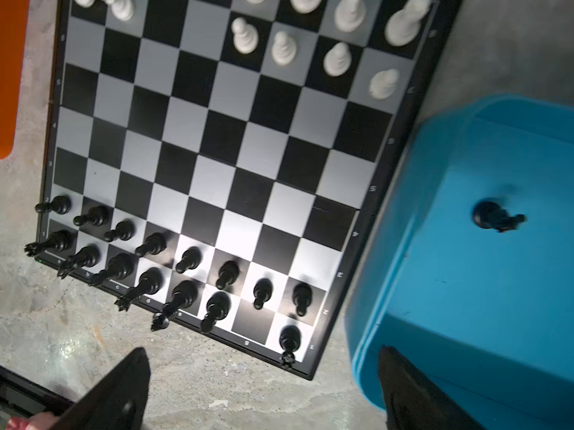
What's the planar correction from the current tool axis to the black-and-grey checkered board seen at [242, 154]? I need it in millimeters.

Move the gripper 12 millimeters left and 36 millimeters up.

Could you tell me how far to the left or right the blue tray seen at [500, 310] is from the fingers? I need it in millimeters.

Estimate: 181 millimeters right.

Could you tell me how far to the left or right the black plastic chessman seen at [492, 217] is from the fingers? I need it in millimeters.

Estimate: 154 millimeters right.

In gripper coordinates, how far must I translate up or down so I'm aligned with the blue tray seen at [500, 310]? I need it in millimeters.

The up/down offset of the blue tray seen at [500, 310] from the tool axis, in the tool frame, is 62 millimeters down.

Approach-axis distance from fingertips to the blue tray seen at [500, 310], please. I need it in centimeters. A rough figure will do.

I'd say 8 centimeters.

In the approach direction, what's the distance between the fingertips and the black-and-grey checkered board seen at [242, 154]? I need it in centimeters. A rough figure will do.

13 centimeters in the pointing direction.

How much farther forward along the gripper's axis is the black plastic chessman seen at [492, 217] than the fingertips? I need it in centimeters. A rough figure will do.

The black plastic chessman seen at [492, 217]: 9 centimeters.

